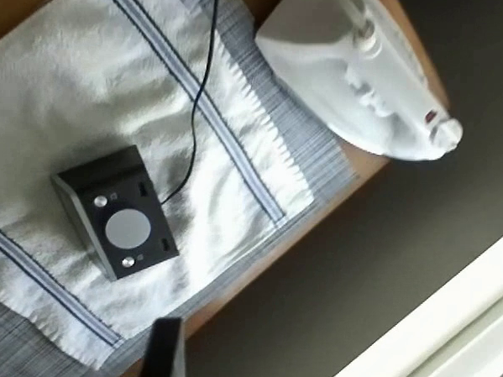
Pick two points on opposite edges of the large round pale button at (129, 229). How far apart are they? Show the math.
True size ≈ 3.9 cm
Edge pixels: (105, 229), (150, 229)
Size in the image = 150 − 105 = 45 px
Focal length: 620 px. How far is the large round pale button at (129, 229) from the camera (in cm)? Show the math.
Distance from the camera = focal length × true size / size in the image = 620 × 3.9 / 45 = 53.7 cm
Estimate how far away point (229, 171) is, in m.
0.618
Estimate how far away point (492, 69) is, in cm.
77.5
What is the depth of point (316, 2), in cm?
49.3
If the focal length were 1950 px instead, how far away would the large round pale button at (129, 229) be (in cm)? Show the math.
Distance from the camera = focal length × true size / size in the image = 1950 × 3.9 / 45 = 169.0 cm
